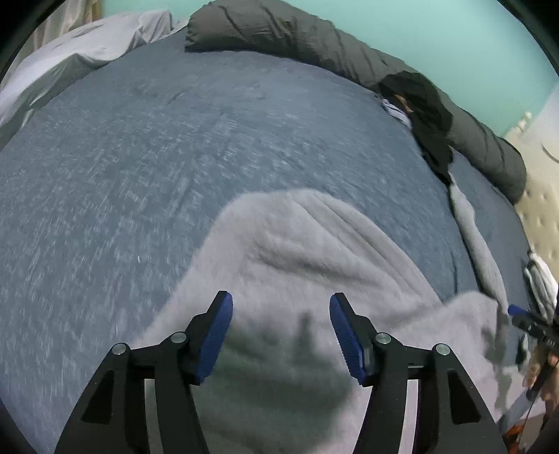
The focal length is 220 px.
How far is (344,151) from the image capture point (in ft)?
1.077

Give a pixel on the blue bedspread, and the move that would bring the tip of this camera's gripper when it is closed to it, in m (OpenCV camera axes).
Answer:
(139, 156), offset (-0.171, -0.134, 0.078)

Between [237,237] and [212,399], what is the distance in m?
0.140

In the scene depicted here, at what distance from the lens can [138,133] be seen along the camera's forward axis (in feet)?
0.744

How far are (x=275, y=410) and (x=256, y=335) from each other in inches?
2.74

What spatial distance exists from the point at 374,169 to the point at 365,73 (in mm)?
499

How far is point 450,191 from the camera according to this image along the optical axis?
38.9 cm

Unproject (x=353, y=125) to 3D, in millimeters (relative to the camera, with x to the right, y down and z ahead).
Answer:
(156, -240, 393)

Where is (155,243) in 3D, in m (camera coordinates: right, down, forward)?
(-0.112, 0.005, 0.171)

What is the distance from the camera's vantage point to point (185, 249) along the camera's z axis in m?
0.179

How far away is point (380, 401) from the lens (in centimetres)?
4.4

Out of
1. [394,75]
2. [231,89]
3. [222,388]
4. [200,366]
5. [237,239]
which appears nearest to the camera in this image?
[200,366]

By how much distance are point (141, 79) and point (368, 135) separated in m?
0.519

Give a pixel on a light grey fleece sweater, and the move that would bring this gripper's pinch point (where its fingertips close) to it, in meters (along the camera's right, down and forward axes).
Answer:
[296,251], offset (0.014, -0.024, 0.054)

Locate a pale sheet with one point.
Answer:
(70, 66)

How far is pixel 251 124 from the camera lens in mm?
295

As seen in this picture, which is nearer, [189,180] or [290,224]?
[290,224]

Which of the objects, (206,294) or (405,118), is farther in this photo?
(405,118)

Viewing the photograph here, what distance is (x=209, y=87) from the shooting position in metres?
0.332

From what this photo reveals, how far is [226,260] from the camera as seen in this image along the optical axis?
18.1 centimetres
